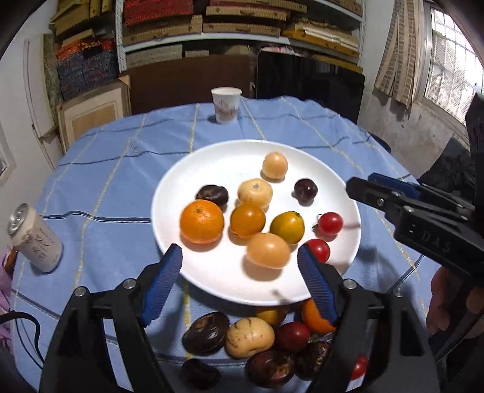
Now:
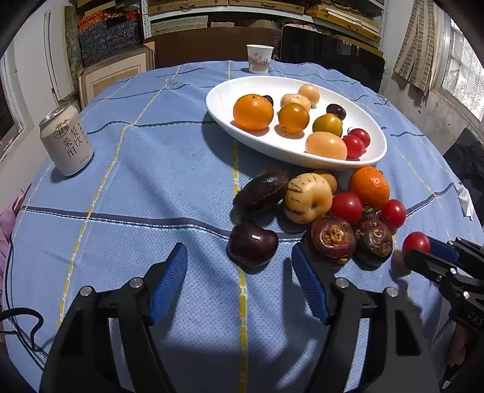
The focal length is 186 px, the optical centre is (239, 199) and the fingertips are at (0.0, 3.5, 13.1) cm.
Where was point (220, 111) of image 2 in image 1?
[172, 211]
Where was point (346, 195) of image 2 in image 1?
[293, 326]
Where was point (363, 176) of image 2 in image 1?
[313, 310]
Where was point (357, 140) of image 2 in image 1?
[321, 246]
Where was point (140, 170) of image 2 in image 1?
[103, 287]
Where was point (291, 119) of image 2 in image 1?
[243, 226]
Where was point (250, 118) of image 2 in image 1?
[197, 235]
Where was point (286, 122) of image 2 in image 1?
[238, 229]
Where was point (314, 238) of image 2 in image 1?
[252, 373]
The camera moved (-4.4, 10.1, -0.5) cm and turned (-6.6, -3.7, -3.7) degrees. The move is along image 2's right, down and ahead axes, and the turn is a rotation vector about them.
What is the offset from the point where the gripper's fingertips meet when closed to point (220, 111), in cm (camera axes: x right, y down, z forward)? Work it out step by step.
In image 1: (172, 211)
Lens distortion: too large to triangulate
Depth ≈ 21.3 cm
Right of the camera ≈ -2.3 cm
Down from the camera ≈ -11.0 cm
From the fingertips = (right, down, depth) - fingertips = (-2.3, -11.0, 21.3) - (0.0, 3.5, 13.1) = (-2.3, -14.5, 8.2) cm
Between the fingers? no
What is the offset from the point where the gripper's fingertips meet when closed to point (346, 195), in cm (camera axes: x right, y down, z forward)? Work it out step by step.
In image 1: (293, 326)
Lens distortion: too large to triangulate
Depth ≈ 13.8 cm
Right of the camera ≈ 9.0 cm
Down from the camera ≈ -0.3 cm
From the fingertips = (right, down, depth) - fingertips = (9.0, -0.3, 13.8) - (0.0, 3.5, 13.1) = (9.0, -3.8, 0.7) cm
Between the fingers? no
